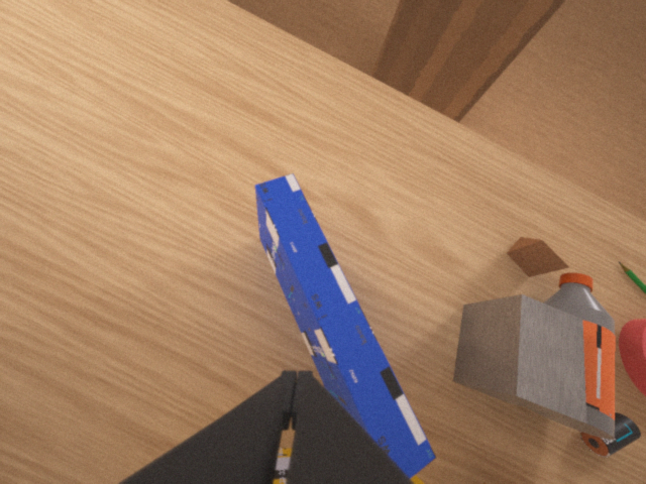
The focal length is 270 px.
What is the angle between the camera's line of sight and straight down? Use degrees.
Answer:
Roughly 23 deg.
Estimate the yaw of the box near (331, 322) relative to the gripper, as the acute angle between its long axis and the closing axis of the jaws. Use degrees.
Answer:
Roughly 63 deg.
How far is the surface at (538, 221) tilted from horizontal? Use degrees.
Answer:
Roughly 0 deg.
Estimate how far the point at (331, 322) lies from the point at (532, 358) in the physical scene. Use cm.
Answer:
Roughly 19.0 cm.
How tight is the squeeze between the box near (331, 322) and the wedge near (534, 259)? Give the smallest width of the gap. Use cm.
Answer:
Roughly 26.3 cm.
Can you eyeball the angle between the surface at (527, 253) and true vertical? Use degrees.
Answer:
Roughly 0 deg.
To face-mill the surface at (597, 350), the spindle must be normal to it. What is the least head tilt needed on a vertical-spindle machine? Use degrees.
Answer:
Roughly 14 deg.
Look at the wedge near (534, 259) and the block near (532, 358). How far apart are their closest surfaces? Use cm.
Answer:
Roughly 7.5 cm.
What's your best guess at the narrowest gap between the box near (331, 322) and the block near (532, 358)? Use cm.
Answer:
Roughly 10.0 cm.
